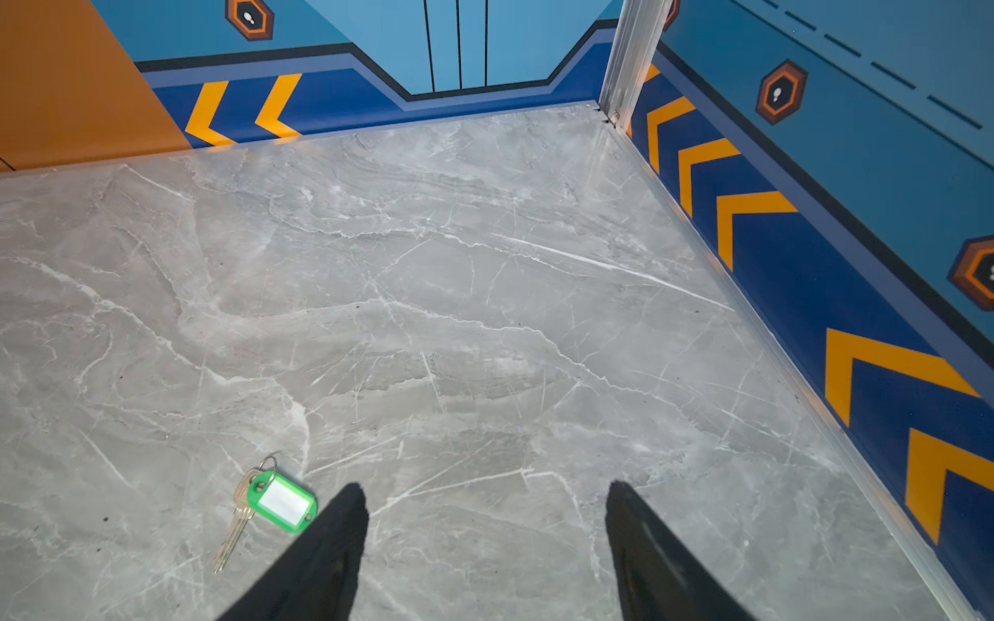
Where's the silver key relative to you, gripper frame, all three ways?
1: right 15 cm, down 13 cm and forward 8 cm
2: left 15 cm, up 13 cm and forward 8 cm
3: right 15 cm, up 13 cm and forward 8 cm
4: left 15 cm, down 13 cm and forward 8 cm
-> 4
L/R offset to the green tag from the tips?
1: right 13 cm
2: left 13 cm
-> 2
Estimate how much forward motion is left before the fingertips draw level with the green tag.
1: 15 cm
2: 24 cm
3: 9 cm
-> 3
